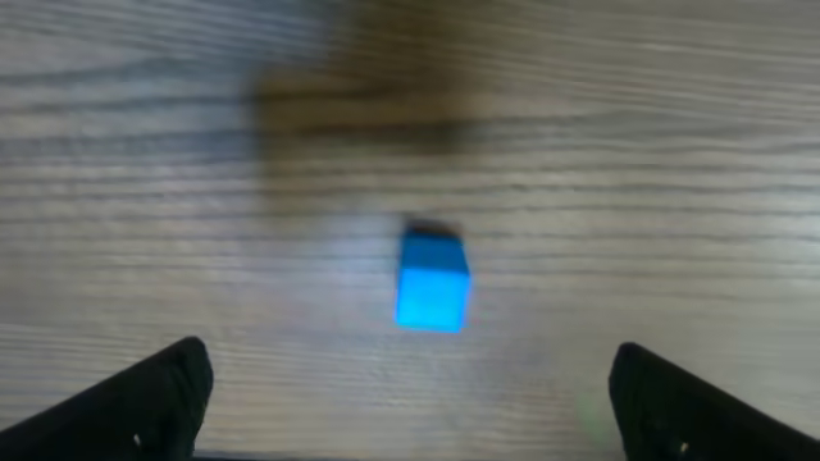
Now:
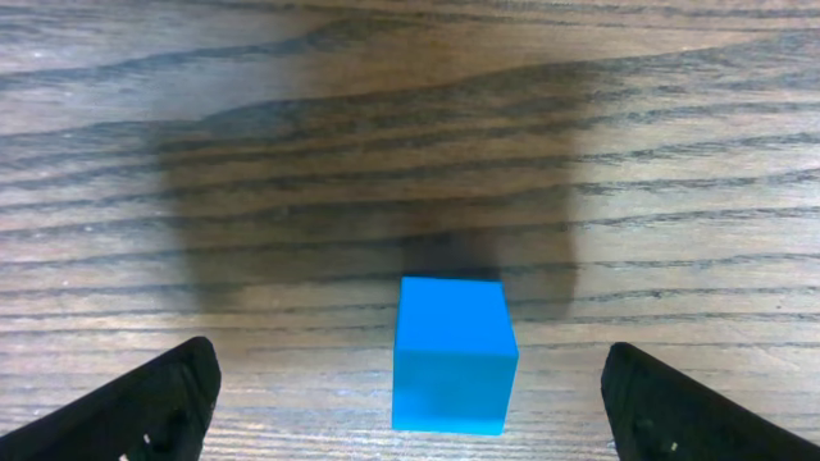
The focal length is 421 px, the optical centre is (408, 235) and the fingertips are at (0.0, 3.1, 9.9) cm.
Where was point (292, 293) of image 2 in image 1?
[332, 245]
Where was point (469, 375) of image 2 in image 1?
[444, 290]
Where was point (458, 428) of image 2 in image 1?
[435, 324]
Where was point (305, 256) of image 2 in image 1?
[342, 220]
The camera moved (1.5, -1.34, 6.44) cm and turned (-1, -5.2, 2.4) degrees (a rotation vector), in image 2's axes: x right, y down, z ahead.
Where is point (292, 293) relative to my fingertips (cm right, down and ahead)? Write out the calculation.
Same point in image 1: (332, 245)
Lens distortion: small
Without the rotation = (332, 245) rotated by (1, 5.2, -2.4) degrees = (371, 240)
Shift in x = 371 - 292 = 79 px
Pixels from centre = 371 - 408 = -37 px
Depth = (focal length * move right - pixels from centre * move ahead) / shift = (421 * 1.5 - (-37) * 6.44) / 79 = (631.5 - (-238.28)) / 79 = 869.78 / 79 = 11.0 cm
Right of the camera = (x - centre x) * depth / focal length = (292 - 408) * 11.0 / 421 = -3.0 cm
Down from the camera = (y - centre y) * depth / focal length = (293 - 235) * 11.0 / 421 = 1.5 cm
From the fingertips = (right, down, depth) - fingertips = (-3.0, 1.5, 11.0) - (0.0, 3.1, 9.9) = (-3.0, -1.6, 1.1) cm
Between the fingers? no
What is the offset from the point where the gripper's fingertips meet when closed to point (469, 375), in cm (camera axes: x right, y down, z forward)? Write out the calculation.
Same point in image 1: (444, 290)
Lens distortion: small
Without the rotation = (444, 290) rotated by (1, 5.2, -2.4) degrees = (485, 281)
Shift in y = 281 - 375 = -94 px
Pixels from centre = 281 - 235 = 46 px
Depth = (focal length * move down - pixels from centre * move ahead) / shift = (421 * (-1.34) - 46 * 6.44) / (-94) = (-564.14 - 296.24) / (-94) = -860.38 / (-94) = 9.2 cm
Right of the camera = (x - centre x) * depth / focal length = (469 - 408) * 9.2 / 421 = 1.3 cm
Down from the camera = (y - centre y) * depth / focal length = (375 - 235) * 9.2 / 421 = 3.1 cm
From the fingertips = (right, down, depth) - fingertips = (1.3, 3.1, 9.2) - (0.0, 3.1, 9.9) = (1.3, 0.0, -0.7) cm
Between the fingers? yes
